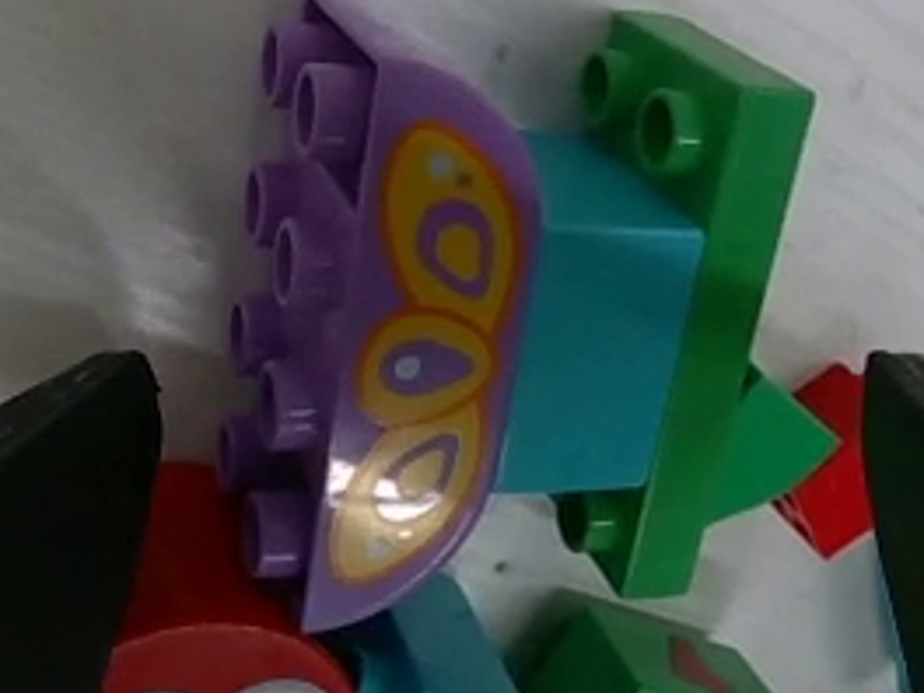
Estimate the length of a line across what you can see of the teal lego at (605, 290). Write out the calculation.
True size ~ 3.8 cm
Opposite edges: (589, 492), (617, 157)
Size in the image = sqrt((617 - 589)**2 + (492 - 157)**2) = 336 px
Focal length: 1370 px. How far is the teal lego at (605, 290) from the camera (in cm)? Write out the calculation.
Depth = focal length * true size / size in the image = 1370 * 3.8 / 336 = 15.5 cm
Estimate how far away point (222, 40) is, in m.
0.149
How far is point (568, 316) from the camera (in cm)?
14.3
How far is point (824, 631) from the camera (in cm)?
22.5
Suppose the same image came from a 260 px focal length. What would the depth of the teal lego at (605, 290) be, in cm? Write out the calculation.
Depth = focal length * true size / size in the image = 260 * 3.8 / 336 = 2.9 cm
